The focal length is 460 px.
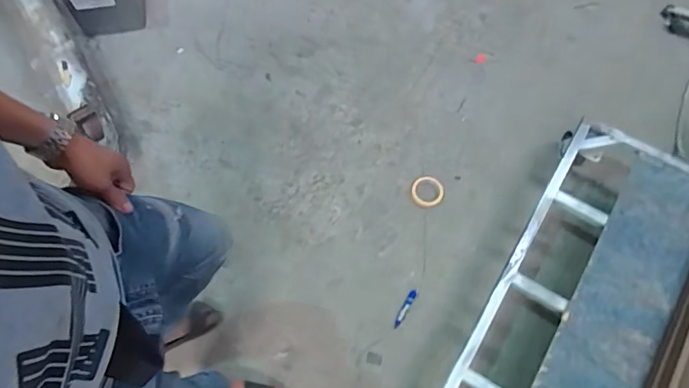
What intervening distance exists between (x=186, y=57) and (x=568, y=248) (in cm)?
156.1

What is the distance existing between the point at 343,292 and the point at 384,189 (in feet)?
1.223

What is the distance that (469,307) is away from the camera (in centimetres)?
136.9

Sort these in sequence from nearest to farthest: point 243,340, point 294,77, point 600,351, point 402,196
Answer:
1. point 600,351
2. point 243,340
3. point 402,196
4. point 294,77

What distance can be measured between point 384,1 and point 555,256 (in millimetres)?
1213

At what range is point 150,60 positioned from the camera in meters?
1.818

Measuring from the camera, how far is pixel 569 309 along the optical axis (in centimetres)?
121.9

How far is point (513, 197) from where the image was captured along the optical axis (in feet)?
5.024

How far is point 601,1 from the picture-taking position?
1.911 m

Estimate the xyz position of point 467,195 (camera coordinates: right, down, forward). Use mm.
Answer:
(418, 6, 1555)

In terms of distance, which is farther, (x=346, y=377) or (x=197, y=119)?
(x=197, y=119)

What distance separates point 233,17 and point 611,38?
1525 mm

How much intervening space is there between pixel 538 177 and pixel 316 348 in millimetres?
931

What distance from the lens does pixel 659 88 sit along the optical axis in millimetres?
1700

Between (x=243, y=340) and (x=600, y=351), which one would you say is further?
(x=243, y=340)

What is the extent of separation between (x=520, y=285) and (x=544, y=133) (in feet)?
2.219

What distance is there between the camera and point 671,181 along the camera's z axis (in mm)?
1351

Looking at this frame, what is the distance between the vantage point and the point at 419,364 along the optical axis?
4.352 ft

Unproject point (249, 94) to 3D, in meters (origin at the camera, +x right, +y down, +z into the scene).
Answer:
(-0.353, -0.371, 1.716)

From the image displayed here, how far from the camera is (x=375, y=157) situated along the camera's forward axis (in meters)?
1.624

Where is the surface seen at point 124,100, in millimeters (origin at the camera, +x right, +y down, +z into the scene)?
(-835, -357, 1746)

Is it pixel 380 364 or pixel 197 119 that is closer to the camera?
pixel 380 364

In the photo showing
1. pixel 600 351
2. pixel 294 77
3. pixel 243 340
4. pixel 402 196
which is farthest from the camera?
pixel 294 77
